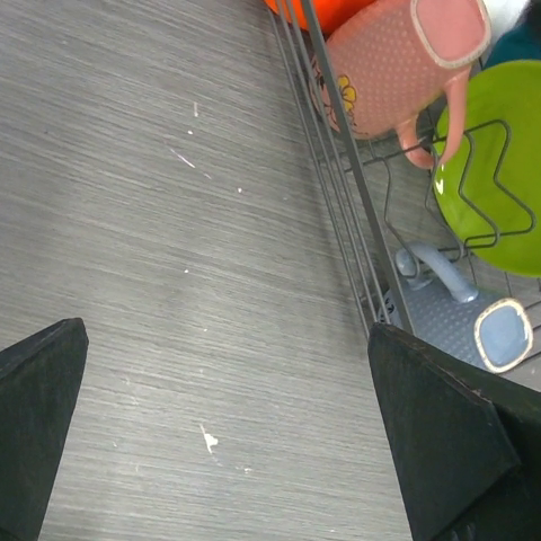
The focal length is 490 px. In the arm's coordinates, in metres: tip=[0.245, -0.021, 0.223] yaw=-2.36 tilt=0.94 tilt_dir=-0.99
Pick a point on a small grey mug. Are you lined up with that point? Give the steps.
Small grey mug: pixel (478, 321)
Spot straight below the gripper: (151, 310)
Gap right in the image: about 0.183 m
Gap up in the image: about -0.006 m
Image right, in the arm's axes = (cos(yaw), sin(yaw)) = (cos(-2.36), sin(-2.36)) = (-0.710, -0.704)
Image up, in the arm's axes = (-sin(yaw), cos(yaw)) = (0.704, -0.710)
Move = gap right * image right + gap up * image up = 0.183 * (-0.710, -0.704) + (-0.006) * (0.704, -0.710) = (-0.134, -0.125) m
Target = tip + move = (0.245, -0.021) + (-0.134, -0.125) = (0.111, -0.146) m
Length of the move = sqrt((-0.134)^2 + (-0.125)^2) = 0.183 m
Lined up (within 0.02 m)? 0.183 >= 0.02, so no
